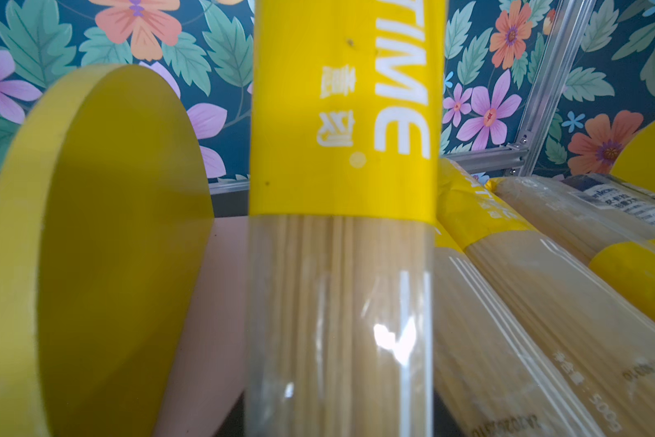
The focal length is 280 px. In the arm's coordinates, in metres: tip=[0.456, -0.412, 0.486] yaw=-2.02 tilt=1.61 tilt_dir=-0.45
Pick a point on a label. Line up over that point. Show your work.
Label: at (351, 10)
Going straight down, the gripper lands at: (337, 359)
Error right in the picture ≈ -0.003 m
Error up in the picture ≈ 0.013 m
Picture right, in the arm's axes = (cos(yaw), sin(yaw)) = (cos(-2.02), sin(-2.02)) = (-0.434, -0.901)
Picture up, in the arm's axes = (-sin(yaw), cos(yaw)) = (0.901, -0.434)
Move = error right × picture right + error up × picture up = -0.003 × (-0.434, -0.901) + 0.013 × (0.901, -0.434) = (0.013, -0.003) m
Target = tip + move = (0.456, -0.412) + (0.013, -0.003) = (0.469, -0.415) m
Length of the move = √(0.013² + (-0.003)²) = 0.013 m
Lined up to begin with (within 0.02 m)? 0.013 < 0.02, so yes
